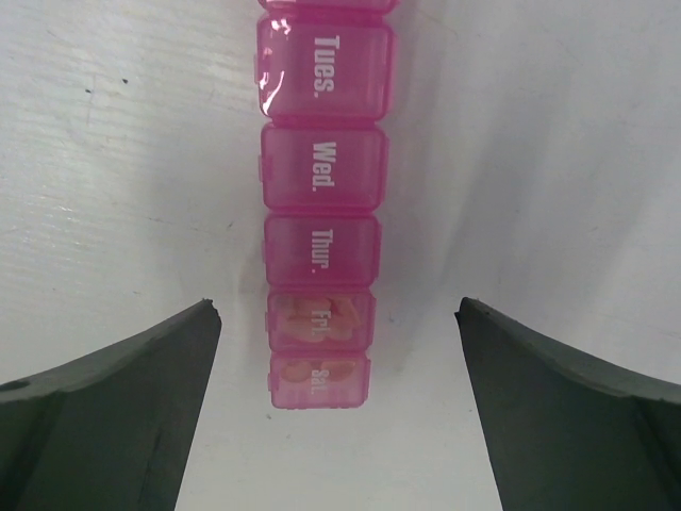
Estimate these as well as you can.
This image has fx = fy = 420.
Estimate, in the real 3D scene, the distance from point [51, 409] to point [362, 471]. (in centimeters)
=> Roughly 19.2 cm.
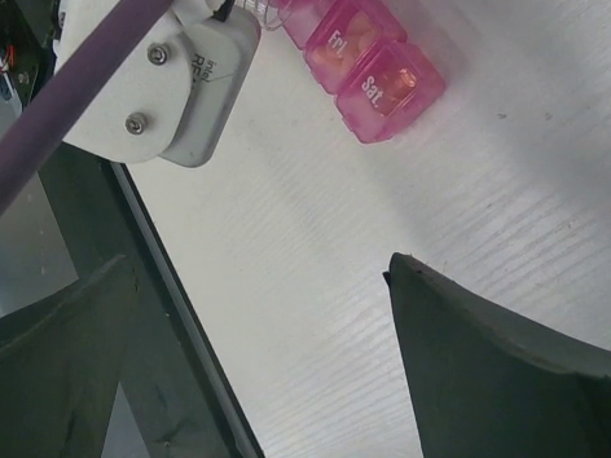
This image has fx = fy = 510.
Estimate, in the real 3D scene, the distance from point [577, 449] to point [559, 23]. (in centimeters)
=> Roughly 16.1 cm.
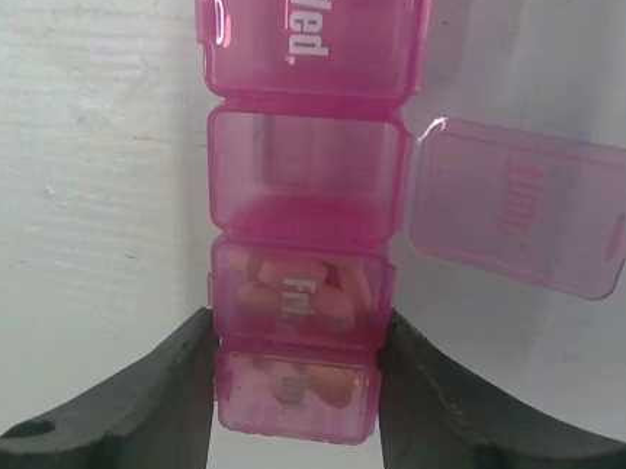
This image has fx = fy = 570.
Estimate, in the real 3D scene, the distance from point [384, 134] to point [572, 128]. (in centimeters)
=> Roughly 4.6 cm.
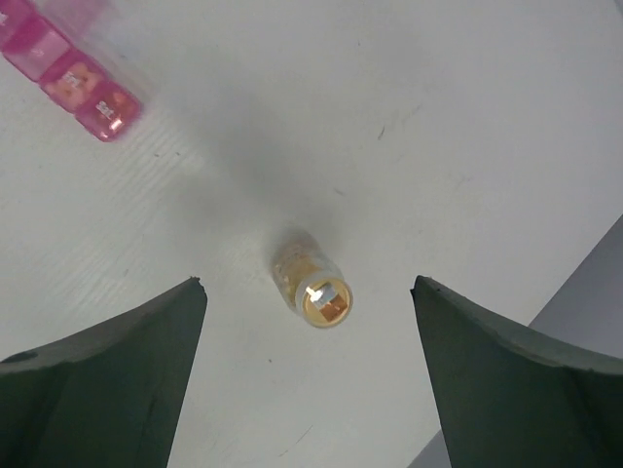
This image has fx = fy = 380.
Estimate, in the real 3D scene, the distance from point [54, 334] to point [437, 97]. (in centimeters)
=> Roughly 40.2 cm.
